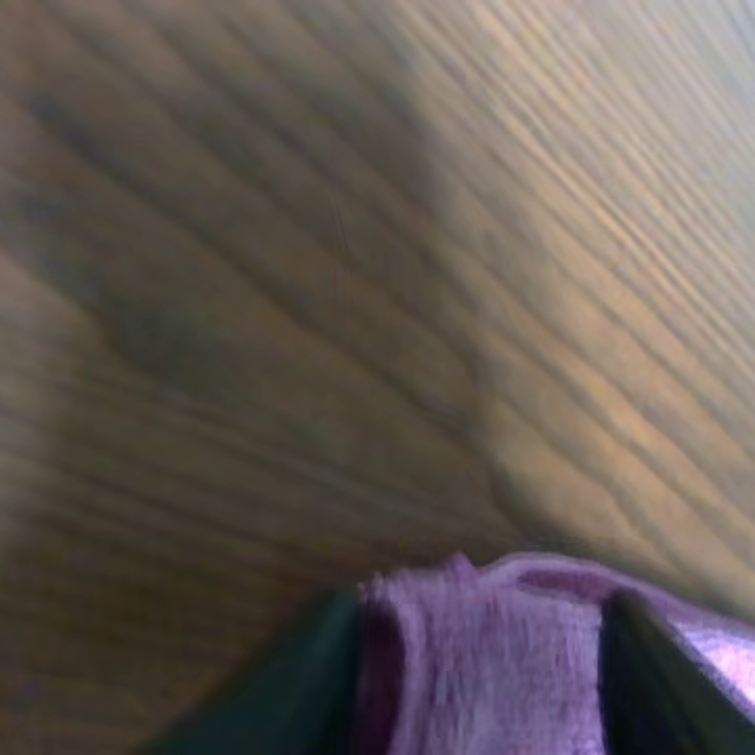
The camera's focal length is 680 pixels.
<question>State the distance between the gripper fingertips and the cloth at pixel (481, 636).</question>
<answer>35 mm.</answer>
